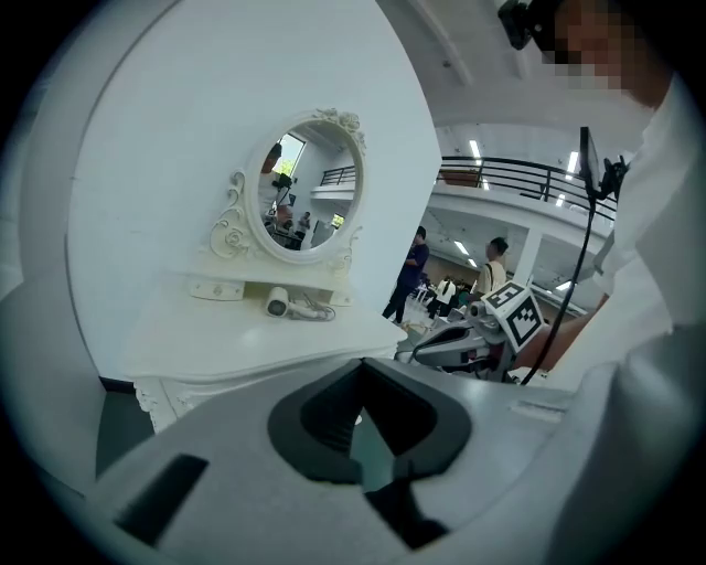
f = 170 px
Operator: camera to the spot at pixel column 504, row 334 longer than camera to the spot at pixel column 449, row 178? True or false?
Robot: False.
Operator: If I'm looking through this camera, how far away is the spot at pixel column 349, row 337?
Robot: 60 centimetres.
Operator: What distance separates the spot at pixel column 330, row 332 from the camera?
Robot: 59 centimetres.
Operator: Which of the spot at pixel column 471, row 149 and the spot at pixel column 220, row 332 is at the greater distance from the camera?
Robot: The spot at pixel column 471, row 149.
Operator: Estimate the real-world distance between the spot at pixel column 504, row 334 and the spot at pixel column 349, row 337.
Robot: 51 centimetres.
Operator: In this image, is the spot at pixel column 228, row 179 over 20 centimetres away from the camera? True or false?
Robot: True.
